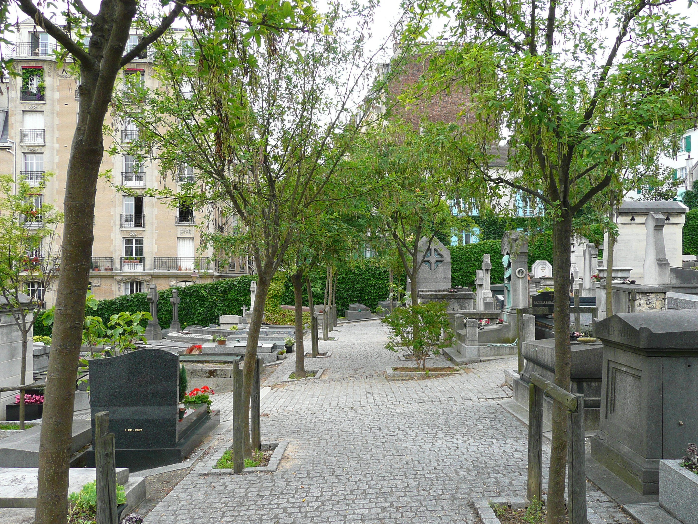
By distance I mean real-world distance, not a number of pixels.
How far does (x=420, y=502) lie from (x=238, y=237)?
5.79m

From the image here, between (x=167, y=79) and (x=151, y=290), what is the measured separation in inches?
851

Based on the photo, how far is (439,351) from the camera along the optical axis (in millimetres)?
13550

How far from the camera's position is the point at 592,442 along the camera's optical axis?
6.16 meters

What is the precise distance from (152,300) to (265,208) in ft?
69.4

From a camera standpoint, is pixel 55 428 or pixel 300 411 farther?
pixel 300 411

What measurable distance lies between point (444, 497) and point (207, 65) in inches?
180

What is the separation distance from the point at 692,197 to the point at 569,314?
4755 cm

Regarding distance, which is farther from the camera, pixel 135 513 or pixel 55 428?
pixel 135 513

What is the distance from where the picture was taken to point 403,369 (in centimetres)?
1342

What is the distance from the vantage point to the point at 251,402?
7.55m

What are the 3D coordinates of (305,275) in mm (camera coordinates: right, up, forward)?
(-1355, -408, 16307)

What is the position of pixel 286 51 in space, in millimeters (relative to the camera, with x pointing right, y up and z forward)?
(-919, 3077, 7778)

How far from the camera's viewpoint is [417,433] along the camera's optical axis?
308 inches

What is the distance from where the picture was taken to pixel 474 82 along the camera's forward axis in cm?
523

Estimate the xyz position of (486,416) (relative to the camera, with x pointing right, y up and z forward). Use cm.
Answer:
(223, -252, 870)

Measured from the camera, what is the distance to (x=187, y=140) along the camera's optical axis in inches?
298

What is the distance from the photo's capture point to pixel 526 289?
17.5m

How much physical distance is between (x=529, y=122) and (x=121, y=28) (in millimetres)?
3317

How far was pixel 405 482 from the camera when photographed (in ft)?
19.1

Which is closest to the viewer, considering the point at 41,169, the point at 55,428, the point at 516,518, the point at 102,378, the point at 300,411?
the point at 55,428

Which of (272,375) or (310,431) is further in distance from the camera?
(272,375)

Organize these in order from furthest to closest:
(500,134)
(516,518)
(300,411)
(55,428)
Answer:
(300,411) > (500,134) > (516,518) > (55,428)
